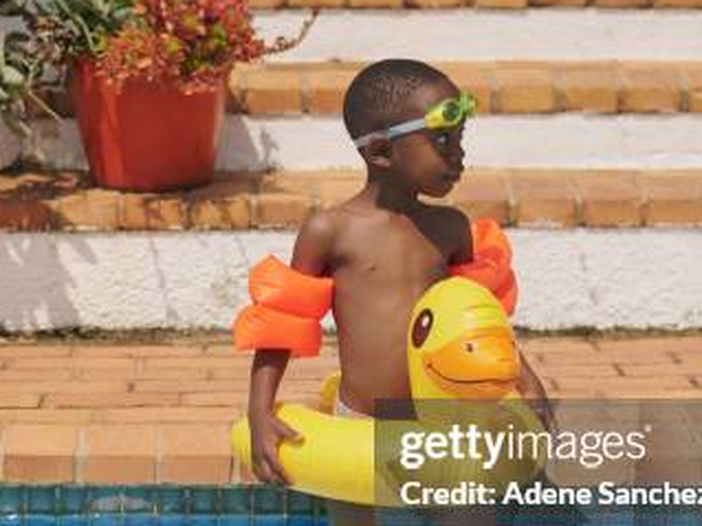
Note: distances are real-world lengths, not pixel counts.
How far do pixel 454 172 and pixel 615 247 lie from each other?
13.0ft

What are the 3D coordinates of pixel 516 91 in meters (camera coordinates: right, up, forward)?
(0.64, 0.67, 15.03)

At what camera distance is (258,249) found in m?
14.0

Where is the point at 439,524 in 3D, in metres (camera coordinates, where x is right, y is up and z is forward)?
(0.25, -0.74, 10.93)

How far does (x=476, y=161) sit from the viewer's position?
15.1 metres

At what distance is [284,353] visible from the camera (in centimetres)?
1025

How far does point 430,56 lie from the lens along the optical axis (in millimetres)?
16023

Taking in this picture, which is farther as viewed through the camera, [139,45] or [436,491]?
[139,45]

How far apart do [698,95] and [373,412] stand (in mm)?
5019

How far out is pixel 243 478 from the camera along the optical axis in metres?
11.5

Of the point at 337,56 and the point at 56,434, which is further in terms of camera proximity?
the point at 337,56

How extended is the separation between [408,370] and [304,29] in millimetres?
4343

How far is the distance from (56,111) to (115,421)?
3259mm

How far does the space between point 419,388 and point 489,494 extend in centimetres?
47

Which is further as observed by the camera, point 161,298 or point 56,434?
point 161,298

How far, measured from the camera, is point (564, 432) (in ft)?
39.0

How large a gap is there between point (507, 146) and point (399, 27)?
43.1 inches

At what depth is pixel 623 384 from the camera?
12735 millimetres

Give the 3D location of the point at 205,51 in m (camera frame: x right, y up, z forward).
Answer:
(-0.52, 0.76, 13.88)

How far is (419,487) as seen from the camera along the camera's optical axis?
33.3 feet

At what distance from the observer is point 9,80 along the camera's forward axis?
13.8m
